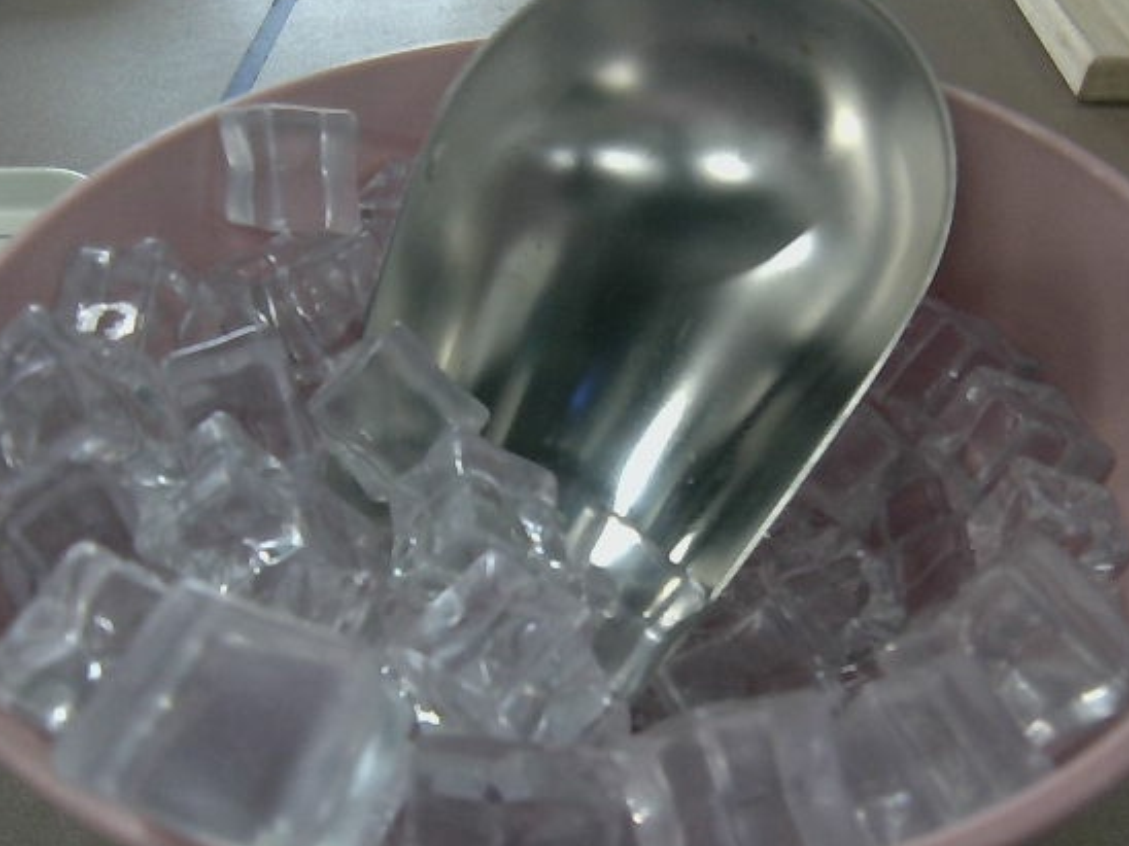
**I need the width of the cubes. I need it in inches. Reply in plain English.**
The breadth of the cubes is about 1.2 inches.

